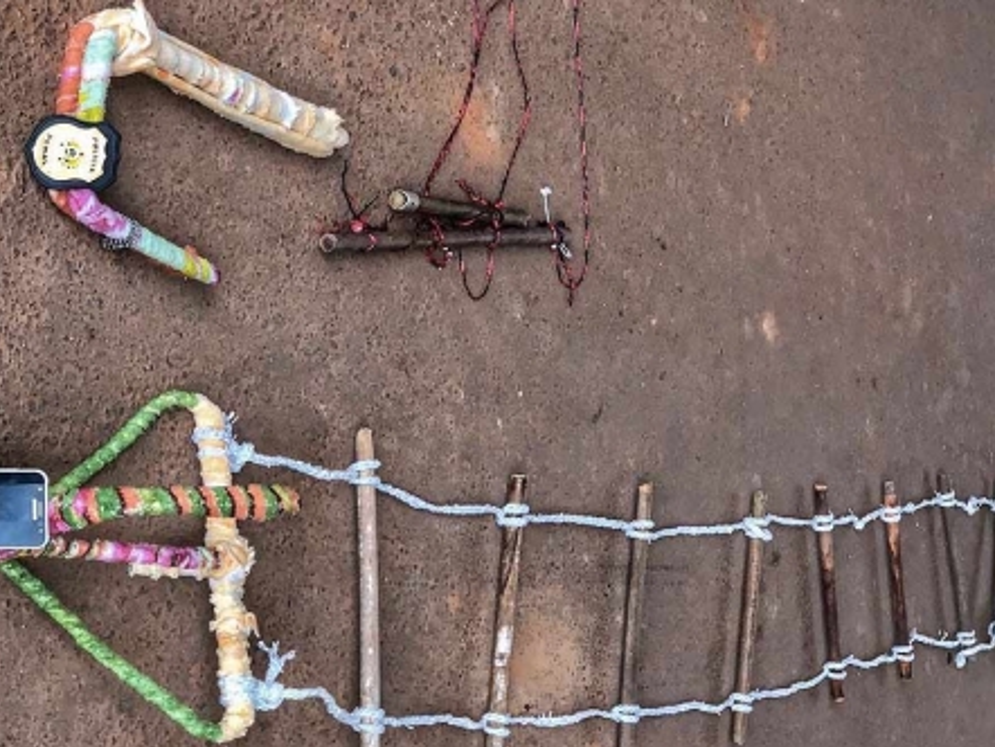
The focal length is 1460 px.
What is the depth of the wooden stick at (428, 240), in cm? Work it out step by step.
Opposite edges: (317, 244), (568, 234)
Actual size: about 30.2 cm
Apparent size = sqrt((568 - 317)^2 + (244 - 234)^2) = 251 px
Depth = focal length * actual size / apparent size = 1460 * 30.2 / 251 = 175.7 cm
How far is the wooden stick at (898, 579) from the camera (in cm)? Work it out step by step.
Opposite edges: (887, 481), (905, 679)
Actual size: about 33.1 cm
Apparent size = sqrt((905 - 887)^2 + (679 - 481)^2) = 199 px
Depth = focal length * actual size / apparent size = 1460 * 33.1 / 199 = 242.8 cm
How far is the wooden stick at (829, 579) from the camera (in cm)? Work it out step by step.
Opposite edges: (820, 482), (836, 702)
Actual size: about 34.8 cm
Apparent size = sqrt((836 - 820)^2 + (702 - 482)^2) = 221 px
Depth = focal length * actual size / apparent size = 1460 * 34.8 / 221 = 229.9 cm
